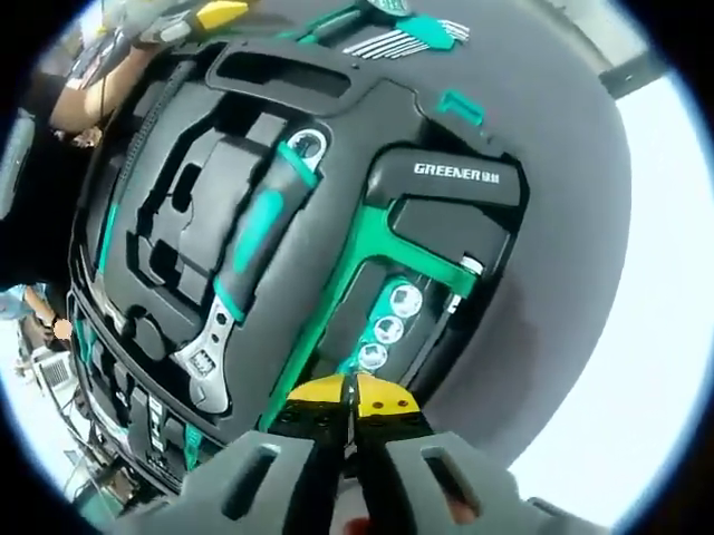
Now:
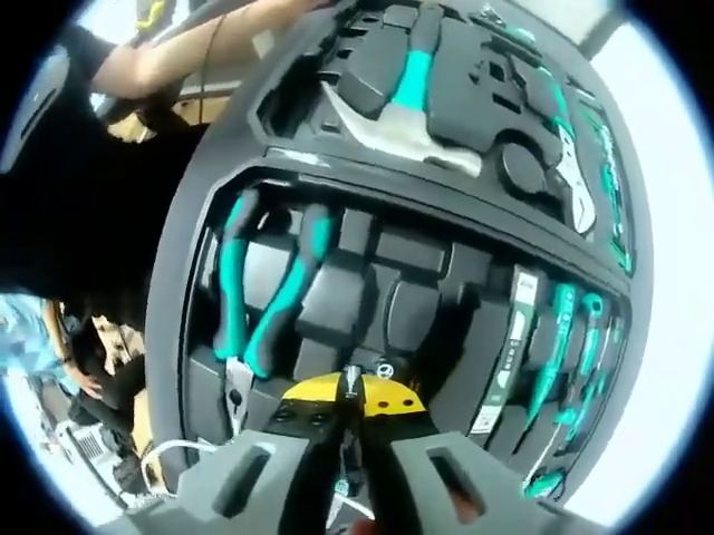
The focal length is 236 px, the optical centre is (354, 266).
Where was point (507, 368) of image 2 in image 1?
[157, 430]
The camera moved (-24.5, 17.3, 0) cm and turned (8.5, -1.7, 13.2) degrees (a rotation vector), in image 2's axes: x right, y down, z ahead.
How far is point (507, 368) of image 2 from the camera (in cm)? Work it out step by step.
Same point in image 1: (157, 430)
Lens distortion: too large to triangulate
Estimated depth ≈ 10.7 cm
